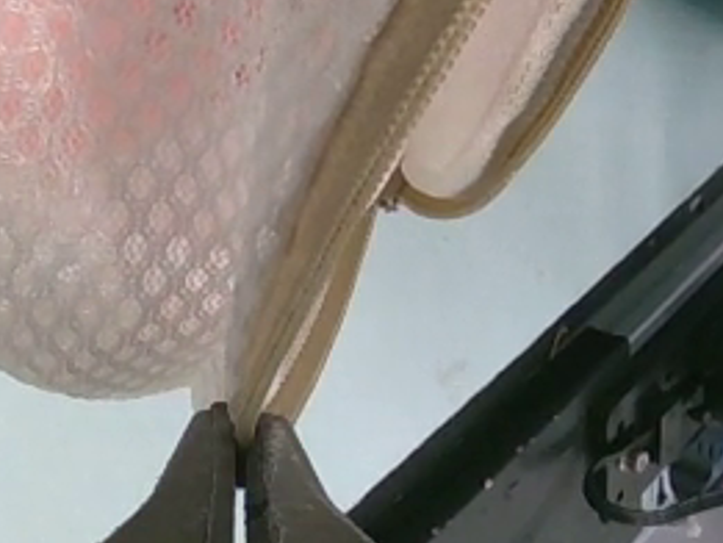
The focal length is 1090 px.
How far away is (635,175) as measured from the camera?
43.4 cm

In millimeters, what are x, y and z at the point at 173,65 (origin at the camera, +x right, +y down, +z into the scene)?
(-22, -24, 127)

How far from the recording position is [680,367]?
490 mm

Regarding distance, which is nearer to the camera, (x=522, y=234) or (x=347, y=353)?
(x=347, y=353)

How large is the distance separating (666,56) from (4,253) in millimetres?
342

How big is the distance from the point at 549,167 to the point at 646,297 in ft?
0.39

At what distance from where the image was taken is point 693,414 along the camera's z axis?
0.51m

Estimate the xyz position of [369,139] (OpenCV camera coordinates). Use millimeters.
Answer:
(1, -16, 131)

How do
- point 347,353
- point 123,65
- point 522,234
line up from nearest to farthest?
point 123,65 → point 347,353 → point 522,234

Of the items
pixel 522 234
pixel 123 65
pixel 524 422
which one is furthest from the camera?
pixel 524 422

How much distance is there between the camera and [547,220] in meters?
0.39

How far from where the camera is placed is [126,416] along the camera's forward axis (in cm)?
26.2

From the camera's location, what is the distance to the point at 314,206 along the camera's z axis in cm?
13.1

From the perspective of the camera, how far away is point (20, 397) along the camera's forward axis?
0.23m

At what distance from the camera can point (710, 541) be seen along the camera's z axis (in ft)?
2.05

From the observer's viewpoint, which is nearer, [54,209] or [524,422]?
[54,209]

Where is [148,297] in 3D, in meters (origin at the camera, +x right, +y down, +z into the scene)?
(-0.027, 0.003, 0.134)

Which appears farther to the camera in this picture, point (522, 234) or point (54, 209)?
point (522, 234)

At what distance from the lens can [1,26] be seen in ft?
0.40

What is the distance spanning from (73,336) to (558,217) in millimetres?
285

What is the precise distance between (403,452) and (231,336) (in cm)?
23.8

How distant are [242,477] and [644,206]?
352 mm

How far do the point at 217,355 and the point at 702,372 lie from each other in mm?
404
